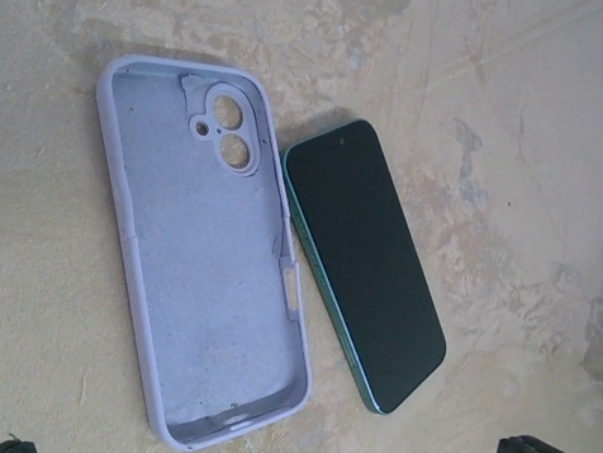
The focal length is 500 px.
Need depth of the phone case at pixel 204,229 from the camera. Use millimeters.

206 millimeters

